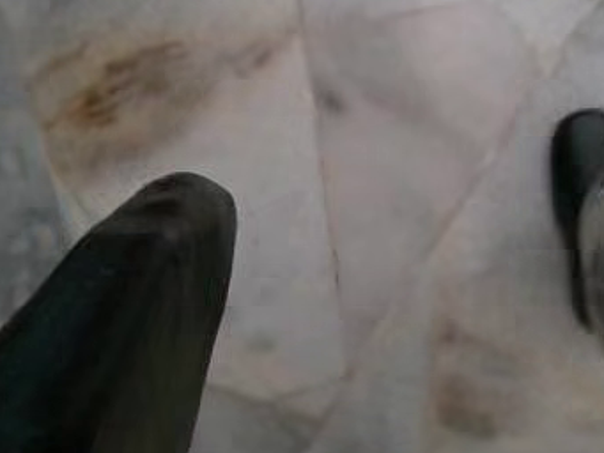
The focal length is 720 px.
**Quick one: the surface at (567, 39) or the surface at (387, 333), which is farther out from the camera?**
The surface at (387, 333).

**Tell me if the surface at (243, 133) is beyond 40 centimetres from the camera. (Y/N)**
Y.

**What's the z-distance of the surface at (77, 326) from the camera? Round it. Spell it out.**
Seven centimetres.

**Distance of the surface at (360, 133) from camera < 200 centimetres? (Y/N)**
Y.

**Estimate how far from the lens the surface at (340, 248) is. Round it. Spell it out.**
Sixty-five centimetres.

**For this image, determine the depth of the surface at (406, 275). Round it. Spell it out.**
Sixty-four centimetres.

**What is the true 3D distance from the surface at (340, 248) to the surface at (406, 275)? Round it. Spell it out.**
Six centimetres.

